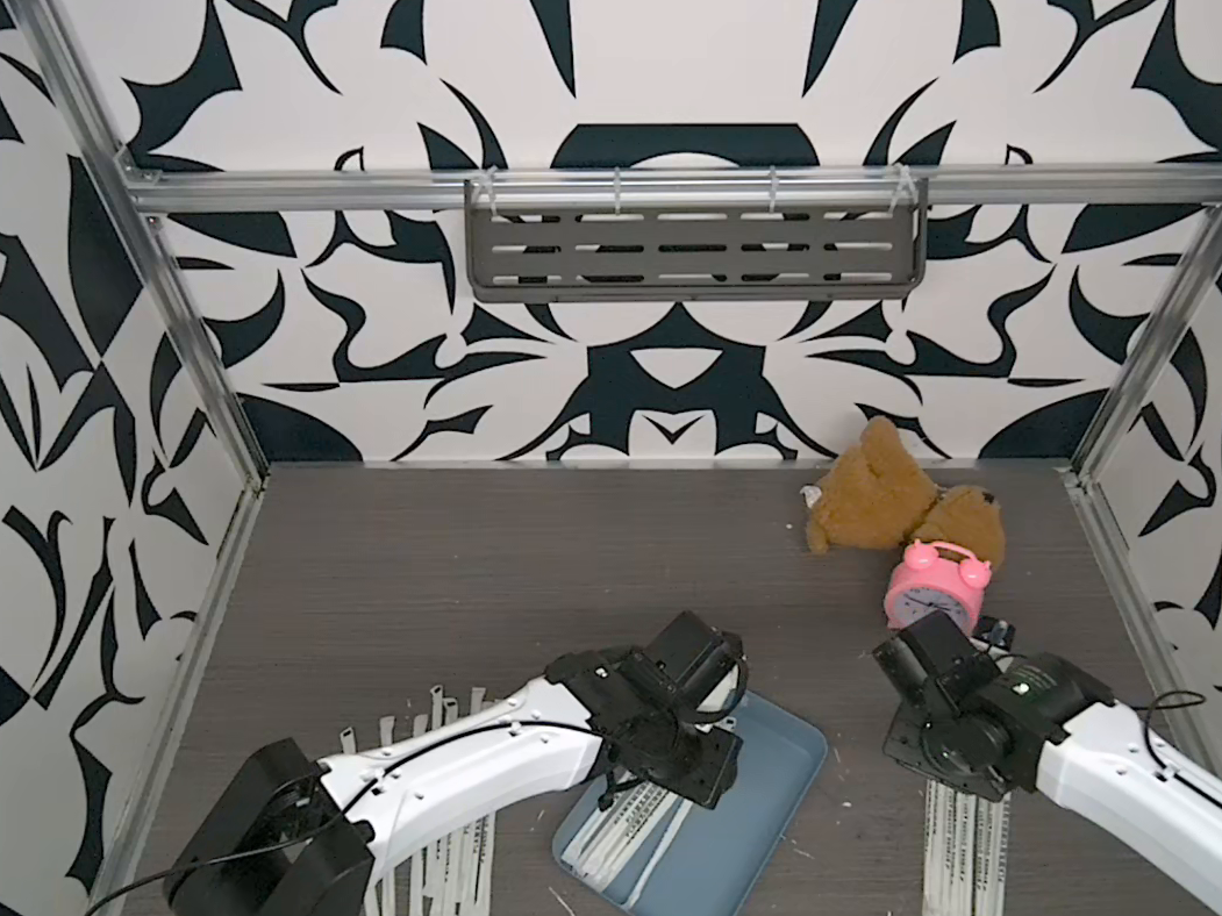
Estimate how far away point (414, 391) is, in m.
1.17
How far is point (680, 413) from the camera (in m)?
1.22
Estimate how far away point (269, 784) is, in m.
0.46
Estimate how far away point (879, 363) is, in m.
1.15
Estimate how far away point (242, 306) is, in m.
1.07
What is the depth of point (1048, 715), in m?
0.56
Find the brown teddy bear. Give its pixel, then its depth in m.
(878, 496), 1.076 m
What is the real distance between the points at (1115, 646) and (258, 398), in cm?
113.6
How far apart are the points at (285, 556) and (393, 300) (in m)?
0.35
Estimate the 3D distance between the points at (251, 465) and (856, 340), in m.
0.84
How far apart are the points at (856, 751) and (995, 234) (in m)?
0.61
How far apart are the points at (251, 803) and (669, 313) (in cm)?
80.3
